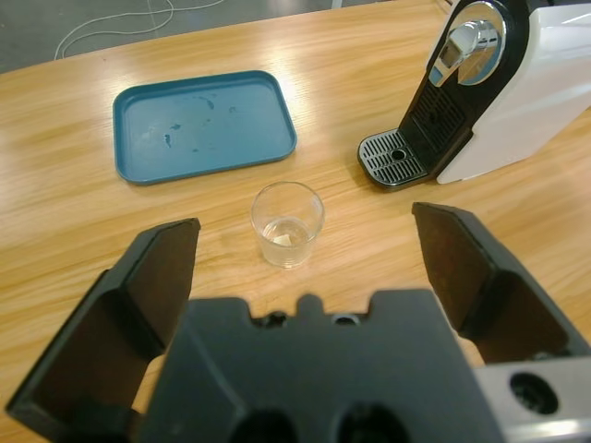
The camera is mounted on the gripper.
Reading the picture as a north-up map, is the coffee further north than the drip grate? no
Looking through the camera, which side of the drip grate does the coffee sit on, right or left? left
If the arm on the image's left takes whichever of the two is further left, which does it take, the coffee or the drip grate? the coffee
